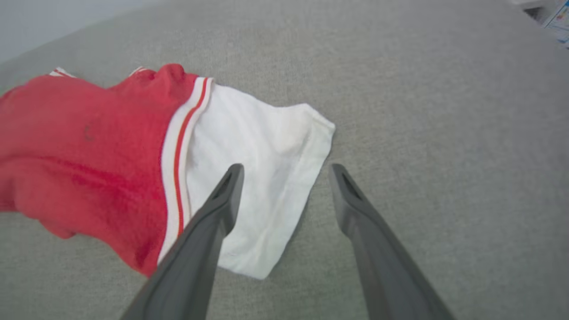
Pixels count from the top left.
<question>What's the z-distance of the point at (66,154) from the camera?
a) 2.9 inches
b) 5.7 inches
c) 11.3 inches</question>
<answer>b) 5.7 inches</answer>
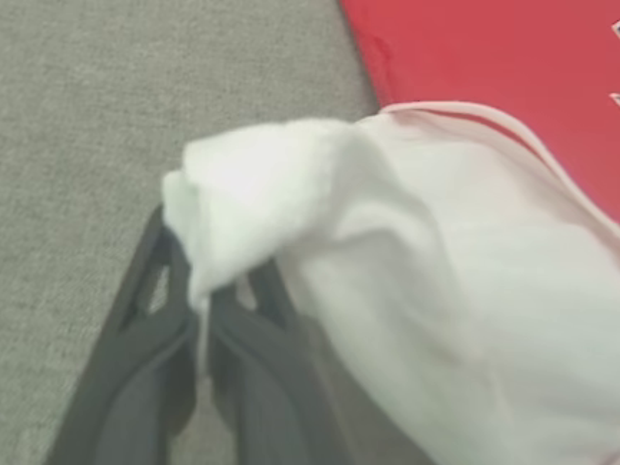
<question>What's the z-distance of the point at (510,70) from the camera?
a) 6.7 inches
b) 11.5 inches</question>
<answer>b) 11.5 inches</answer>
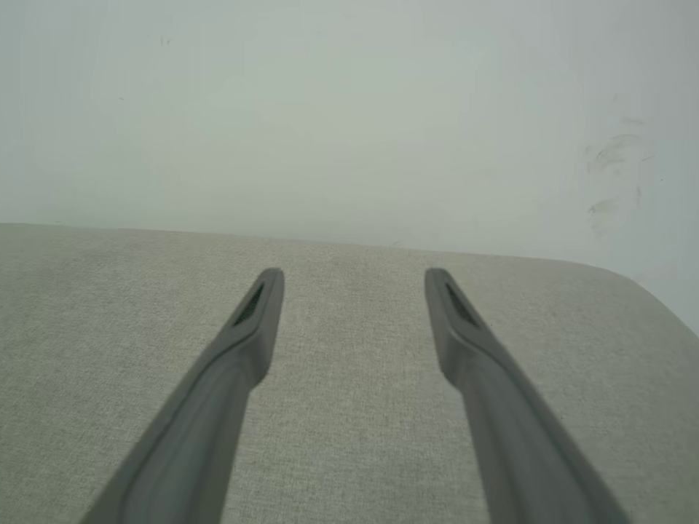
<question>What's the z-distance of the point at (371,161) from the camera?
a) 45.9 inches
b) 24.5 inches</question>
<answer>b) 24.5 inches</answer>
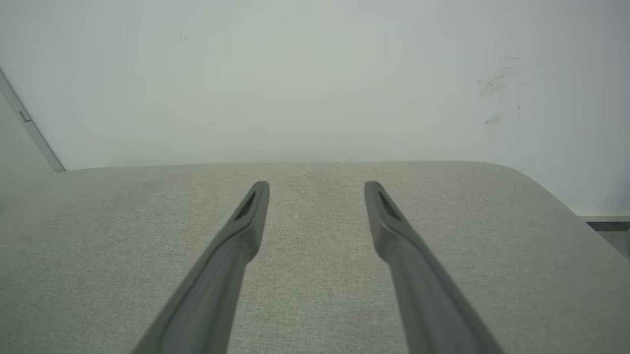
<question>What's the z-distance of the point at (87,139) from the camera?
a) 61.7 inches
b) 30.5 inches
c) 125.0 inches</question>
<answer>b) 30.5 inches</answer>
